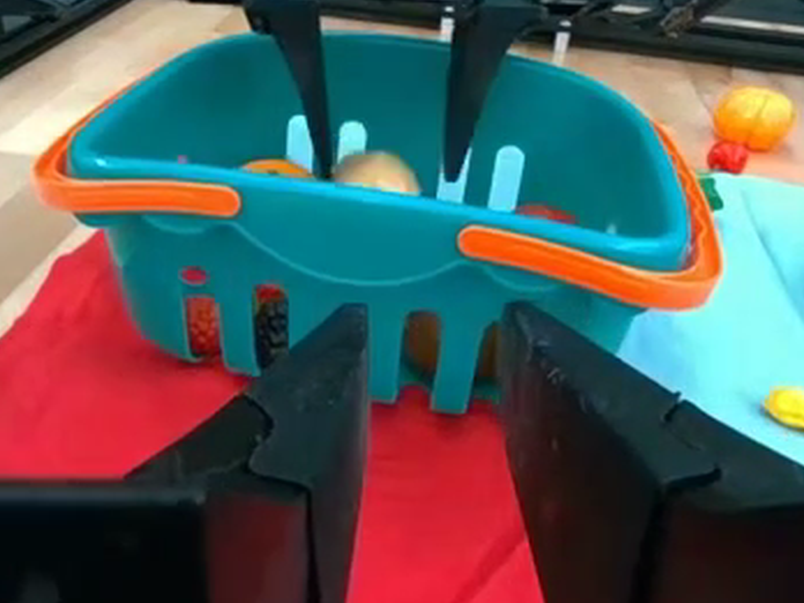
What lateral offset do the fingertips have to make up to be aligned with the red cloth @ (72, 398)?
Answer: left by 4.9 in
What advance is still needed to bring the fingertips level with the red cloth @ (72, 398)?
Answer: approx. 5.7 in
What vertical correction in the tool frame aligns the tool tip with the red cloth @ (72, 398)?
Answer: down by 4.3 in
